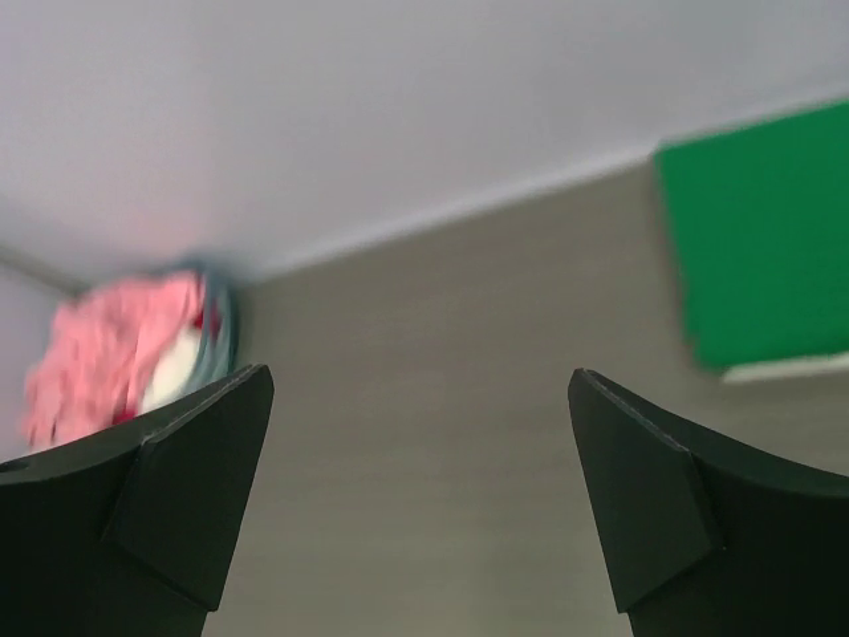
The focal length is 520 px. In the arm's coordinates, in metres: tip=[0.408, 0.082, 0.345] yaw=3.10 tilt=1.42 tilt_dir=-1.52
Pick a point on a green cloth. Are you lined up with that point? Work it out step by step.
Green cloth: at (756, 195)
Going straight down, the gripper lands at: (637, 527)
Gap right in the picture ≈ 0.147 m
Gap up in the picture ≈ 0.241 m
Picture right, in the arm's axes = (cos(yaw), sin(yaw)) = (cos(3.10), sin(3.10)) = (-0.999, 0.042)
Picture up, in the arm's axes = (-sin(yaw), cos(yaw)) = (-0.042, -0.999)
Move = gap right · picture right + gap up · picture up = 0.147 · (-0.999, 0.042) + 0.241 · (-0.042, -0.999) = (-0.157, -0.235) m
Goal = tip + move = (0.408, 0.082) + (-0.157, -0.235) = (0.251, -0.153) m
Length of the move = √((-0.157)² + (-0.235)²) = 0.283 m
Lined up (within 0.02 m)? 0.283 ≥ 0.02, so no
